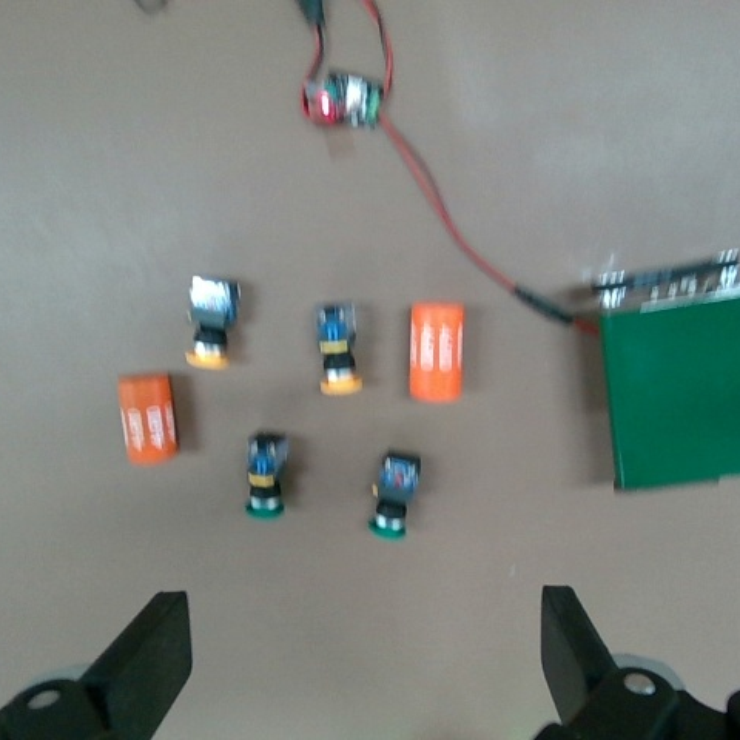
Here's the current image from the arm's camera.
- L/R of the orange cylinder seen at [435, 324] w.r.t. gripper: right
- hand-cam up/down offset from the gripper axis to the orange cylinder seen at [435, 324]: up: 76 millimetres
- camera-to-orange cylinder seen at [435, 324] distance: 502 millimetres
